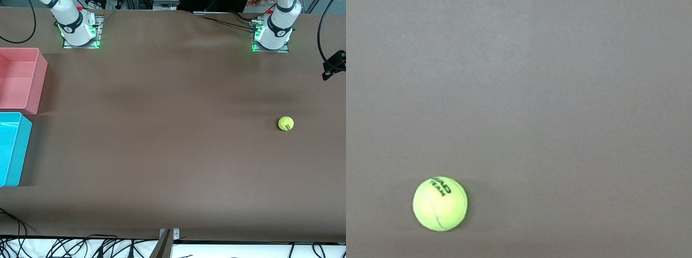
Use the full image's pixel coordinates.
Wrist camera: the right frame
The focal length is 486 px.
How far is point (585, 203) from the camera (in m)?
0.618
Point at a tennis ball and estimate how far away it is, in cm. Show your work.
Position in the image: (440, 203)
Edges: (413, 203), (468, 203)
Size in the image = 468 − 413 = 55 px
Real size ≈ 6.5 cm
Depth = focal length × real size ÷ size in the image = 486 × 6.5 ÷ 55 = 57.4 cm
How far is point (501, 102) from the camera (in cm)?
60.3
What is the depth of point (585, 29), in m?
0.591
